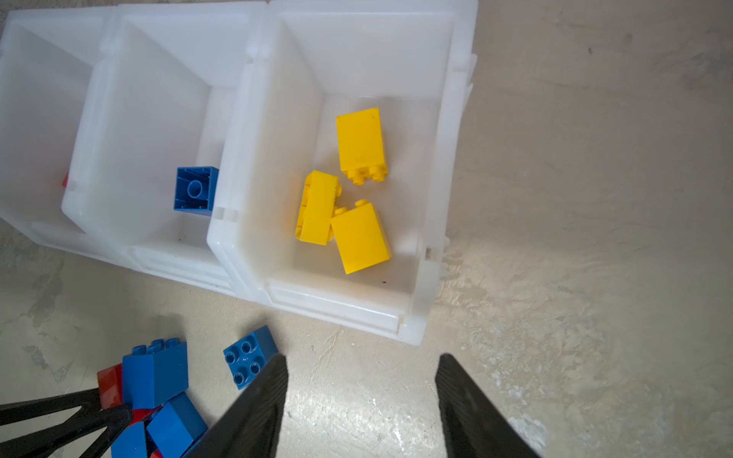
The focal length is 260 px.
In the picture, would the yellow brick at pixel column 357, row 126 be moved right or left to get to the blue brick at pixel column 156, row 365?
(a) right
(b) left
(b)
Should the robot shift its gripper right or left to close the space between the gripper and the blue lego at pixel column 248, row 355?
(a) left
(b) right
(a)
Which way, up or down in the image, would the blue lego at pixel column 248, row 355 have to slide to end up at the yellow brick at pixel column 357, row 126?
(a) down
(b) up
(b)
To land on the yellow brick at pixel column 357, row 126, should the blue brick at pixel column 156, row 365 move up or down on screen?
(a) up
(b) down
(a)
